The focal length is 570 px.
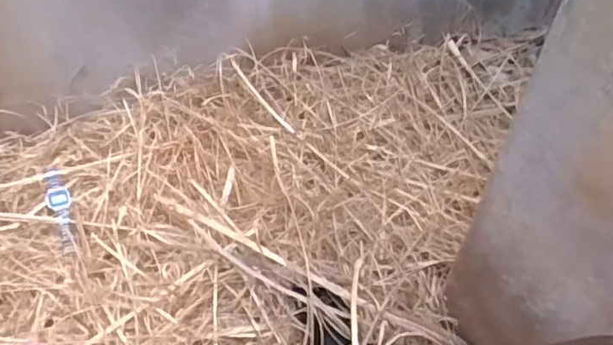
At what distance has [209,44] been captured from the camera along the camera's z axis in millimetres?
1013

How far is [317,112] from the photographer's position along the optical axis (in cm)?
106.3

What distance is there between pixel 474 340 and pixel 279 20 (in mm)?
649

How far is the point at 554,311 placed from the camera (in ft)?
2.034

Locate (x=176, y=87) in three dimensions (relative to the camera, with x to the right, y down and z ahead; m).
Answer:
(-0.229, -0.150, 1.005)

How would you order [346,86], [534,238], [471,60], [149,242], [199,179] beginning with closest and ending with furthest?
[534,238] < [149,242] < [199,179] < [346,86] < [471,60]

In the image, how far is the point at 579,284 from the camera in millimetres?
572

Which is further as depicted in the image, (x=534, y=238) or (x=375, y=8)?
(x=375, y=8)

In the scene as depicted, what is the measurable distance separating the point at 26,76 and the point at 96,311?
1.292 feet

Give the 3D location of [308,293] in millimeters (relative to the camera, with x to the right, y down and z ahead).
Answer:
(2, 161, 757)

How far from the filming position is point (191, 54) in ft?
3.296

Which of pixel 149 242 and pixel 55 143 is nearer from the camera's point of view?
pixel 149 242

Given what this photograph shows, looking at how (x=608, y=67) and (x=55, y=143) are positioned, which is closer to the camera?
(x=608, y=67)

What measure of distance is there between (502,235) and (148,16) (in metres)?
0.648

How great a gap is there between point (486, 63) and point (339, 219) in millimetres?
583

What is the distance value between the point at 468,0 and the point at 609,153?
83.5 cm

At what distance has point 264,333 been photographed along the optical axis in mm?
779

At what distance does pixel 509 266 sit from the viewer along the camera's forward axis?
665 millimetres

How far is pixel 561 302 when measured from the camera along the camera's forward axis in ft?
1.985

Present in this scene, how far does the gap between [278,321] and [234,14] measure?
53.7cm

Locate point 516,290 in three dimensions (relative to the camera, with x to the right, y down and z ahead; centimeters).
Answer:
(24.6, 13.8, 66.7)

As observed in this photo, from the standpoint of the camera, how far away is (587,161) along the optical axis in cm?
51.9

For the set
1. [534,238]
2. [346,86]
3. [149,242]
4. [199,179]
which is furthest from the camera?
[346,86]
